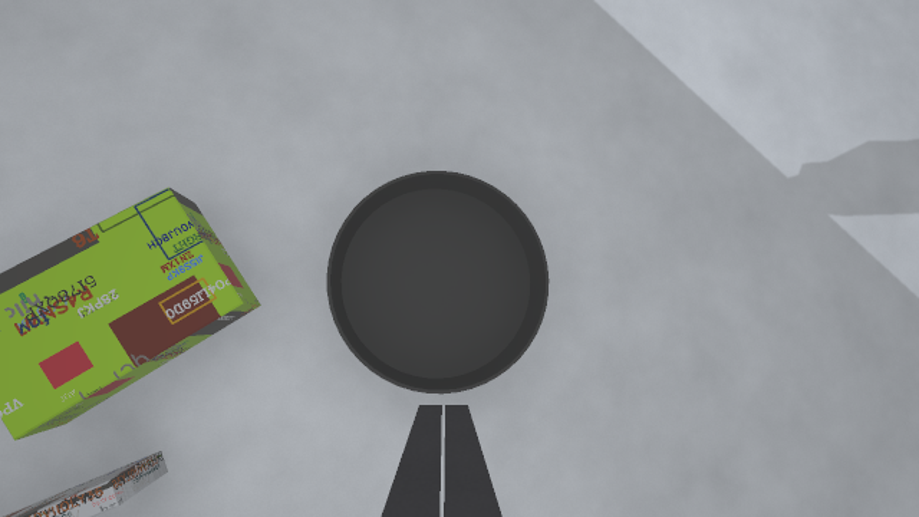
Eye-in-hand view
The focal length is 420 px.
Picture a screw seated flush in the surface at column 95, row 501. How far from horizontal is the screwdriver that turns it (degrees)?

Approx. 90°

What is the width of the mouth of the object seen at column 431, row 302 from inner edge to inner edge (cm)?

Approx. 11.9 cm

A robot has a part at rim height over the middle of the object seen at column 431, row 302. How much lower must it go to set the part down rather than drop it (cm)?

Approx. 1.5 cm

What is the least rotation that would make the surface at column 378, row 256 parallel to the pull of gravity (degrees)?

Approx. 90°

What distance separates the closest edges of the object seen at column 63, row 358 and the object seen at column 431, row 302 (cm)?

Approx. 3.8 cm

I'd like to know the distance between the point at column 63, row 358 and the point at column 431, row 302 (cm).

Approx. 17.0 cm

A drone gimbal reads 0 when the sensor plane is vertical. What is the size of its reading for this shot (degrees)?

Approx. 77°

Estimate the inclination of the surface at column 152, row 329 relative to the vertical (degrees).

Approx. 90°

